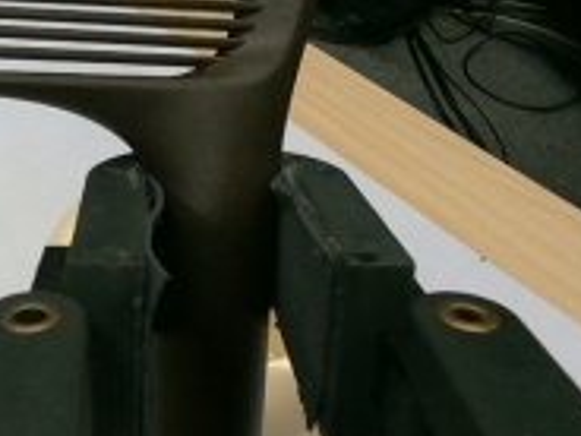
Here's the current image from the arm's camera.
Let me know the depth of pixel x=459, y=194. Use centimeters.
41.9 cm

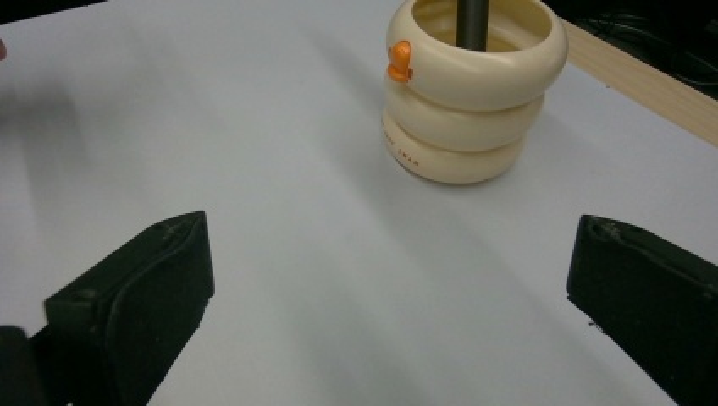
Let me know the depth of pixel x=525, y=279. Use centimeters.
21.8 cm

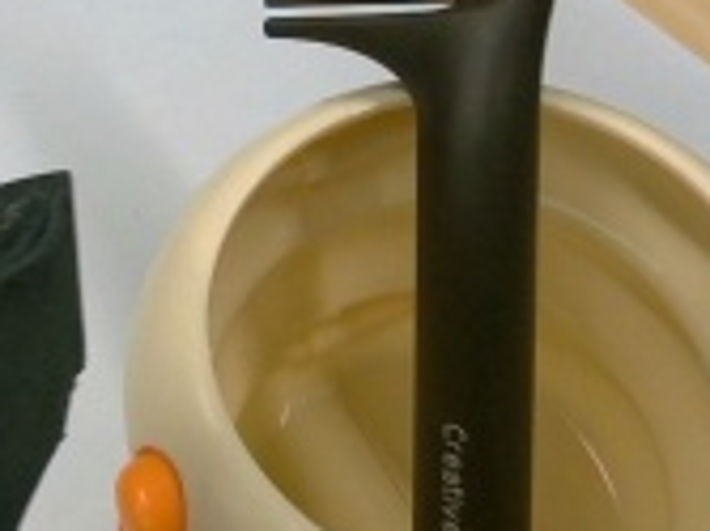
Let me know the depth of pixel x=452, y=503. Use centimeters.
12.4 cm

